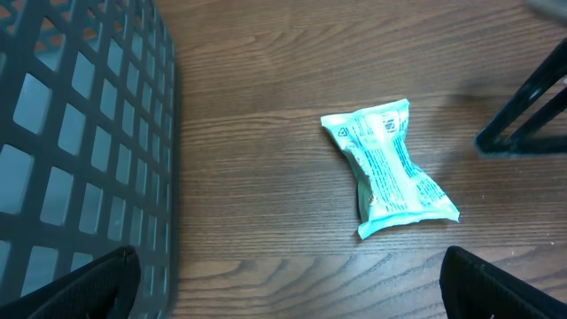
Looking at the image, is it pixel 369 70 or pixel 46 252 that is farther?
pixel 369 70

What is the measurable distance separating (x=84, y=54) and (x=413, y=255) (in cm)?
28.3

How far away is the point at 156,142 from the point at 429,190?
234mm

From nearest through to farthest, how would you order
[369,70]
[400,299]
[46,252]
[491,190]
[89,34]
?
[46,252] → [89,34] → [400,299] → [491,190] → [369,70]

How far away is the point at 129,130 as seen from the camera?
0.666ft

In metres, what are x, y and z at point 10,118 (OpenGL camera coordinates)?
(-0.109, 0.017, -0.113)

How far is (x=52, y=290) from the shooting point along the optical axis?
64 mm

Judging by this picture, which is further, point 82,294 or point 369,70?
point 369,70

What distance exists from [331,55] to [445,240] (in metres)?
0.237

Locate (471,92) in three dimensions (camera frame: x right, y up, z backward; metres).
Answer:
(0.198, 0.072, -0.302)

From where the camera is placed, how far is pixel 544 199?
0.251m

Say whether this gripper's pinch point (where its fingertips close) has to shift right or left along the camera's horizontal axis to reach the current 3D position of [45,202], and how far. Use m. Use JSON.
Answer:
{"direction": "left", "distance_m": 0.104}

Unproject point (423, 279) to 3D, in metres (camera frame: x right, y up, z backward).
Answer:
(0.116, -0.101, -0.241)

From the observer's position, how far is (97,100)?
171 millimetres

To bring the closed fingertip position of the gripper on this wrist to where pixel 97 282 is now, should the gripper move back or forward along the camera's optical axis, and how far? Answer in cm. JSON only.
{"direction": "back", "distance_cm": 2.5}

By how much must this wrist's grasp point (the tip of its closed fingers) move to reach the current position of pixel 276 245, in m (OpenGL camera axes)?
(-0.007, -0.046, -0.175)

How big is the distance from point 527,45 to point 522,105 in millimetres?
203

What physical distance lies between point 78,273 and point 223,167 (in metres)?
0.242

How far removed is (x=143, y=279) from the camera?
90 mm

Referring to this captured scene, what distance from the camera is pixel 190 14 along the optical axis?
1.377 feet

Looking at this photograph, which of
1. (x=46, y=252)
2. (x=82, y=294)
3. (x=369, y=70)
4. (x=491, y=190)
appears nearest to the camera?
(x=82, y=294)

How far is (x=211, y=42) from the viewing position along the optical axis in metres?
0.389

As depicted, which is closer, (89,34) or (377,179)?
(89,34)

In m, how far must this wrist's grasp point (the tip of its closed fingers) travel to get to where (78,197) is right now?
0.113

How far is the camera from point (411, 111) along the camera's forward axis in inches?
11.97

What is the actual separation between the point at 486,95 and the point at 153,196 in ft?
1.105

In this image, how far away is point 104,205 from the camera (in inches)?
6.40
